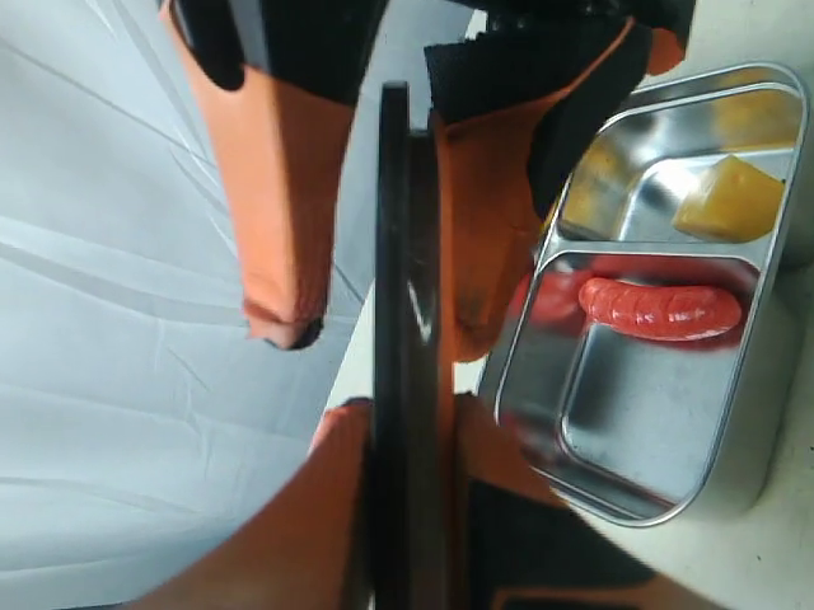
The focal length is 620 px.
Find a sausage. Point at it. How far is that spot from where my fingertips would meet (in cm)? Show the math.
Where the fingertips would meet: pixel (414, 442), depth ≈ 12.0 cm
Sausage: pixel (645, 311), depth ≈ 33.0 cm
Forward = object depth - fingertip depth = 33.0 - 12.0 = 21.0 cm
Right of the fingertips ≈ 12.4 cm
Down from the fingertips ≈ -1.3 cm
Straight-line distance = √(forward² + right² + down²) = √(21.0² + 12.4² + (-1.3)²) = 24.4 cm
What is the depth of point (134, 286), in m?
0.601
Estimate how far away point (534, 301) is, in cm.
37.0
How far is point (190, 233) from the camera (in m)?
0.619
